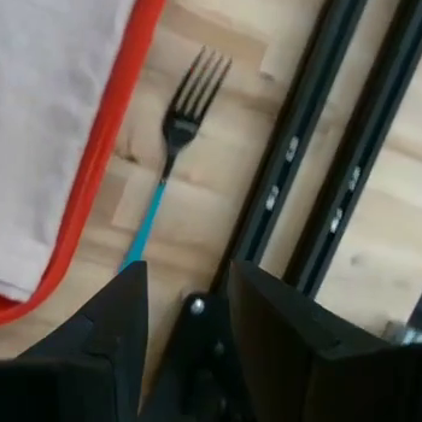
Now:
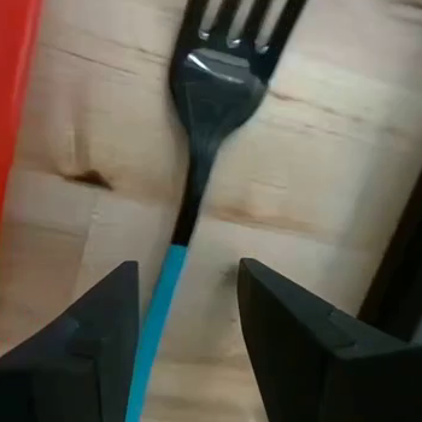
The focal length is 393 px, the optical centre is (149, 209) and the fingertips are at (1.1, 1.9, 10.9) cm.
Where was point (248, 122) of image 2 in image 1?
[190, 143]
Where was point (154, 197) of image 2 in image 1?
[153, 168]
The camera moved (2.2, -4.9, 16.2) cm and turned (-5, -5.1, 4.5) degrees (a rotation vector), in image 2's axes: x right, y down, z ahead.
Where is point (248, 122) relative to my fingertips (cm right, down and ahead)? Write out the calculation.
Same point in image 1: (190, 143)
Lens distortion: small
Corrected for the turn = (190, 143) rotated by (5, 5.1, -4.5) degrees = (220, 101)
Disparity in x = 220 - 248 = -28 px
Pixels from centre = 220 - 149 = 71 px
Depth = (focal length * move right - pixels from centre * move ahead) / disparity = (393 * 2.2 - 71 * 16.2) / (-28) = (864.6 - 1150.2) / (-28) = -285.6 / (-28) = 10.2 cm
Right of the camera = (x - centre x) * depth / focal length = (248 - 149) * 10.2 / 393 = 2.6 cm
Down from the camera = (y - centre y) * depth / focal length = (122 - 209) * 10.2 / 393 = -2.3 cm
Offset = (right, down, depth) - fingertips = (2.6, -2.3, 10.2) - (1.1, 1.9, 10.9) = (1.5, -4.2, -0.7) cm
Between the fingers? no
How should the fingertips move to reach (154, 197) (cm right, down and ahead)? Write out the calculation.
Same point in image 1: (153, 168)
Lens distortion: small
Corrected for the turn = (153, 168) rotated by (5, 5.1, -4.5) degrees = (184, 131)
Disparity in y = 131 - 197 = -66 px
Pixels from centre = 131 - 209 = -78 px
Depth = (focal length * move down - pixels from centre * move ahead) / disparity = (393 * (-4.9) - (-78) * 16.2) / (-66) = (-1925.7 - (-1263.6)) / (-66) = -662.1 / (-66) = 10.0 cm
Right of the camera = (x - centre x) * depth / focal length = (154 - 149) * 10.0 / 393 = 0.1 cm
Down from the camera = (y - centre y) * depth / focal length = (197 - 209) * 10.0 / 393 = -0.3 cm
Offset = (right, down, depth) - fingertips = (0.1, -0.3, 10.0) - (1.1, 1.9, 10.9) = (-1.0, -2.2, -0.9) cm
Between the fingers? no
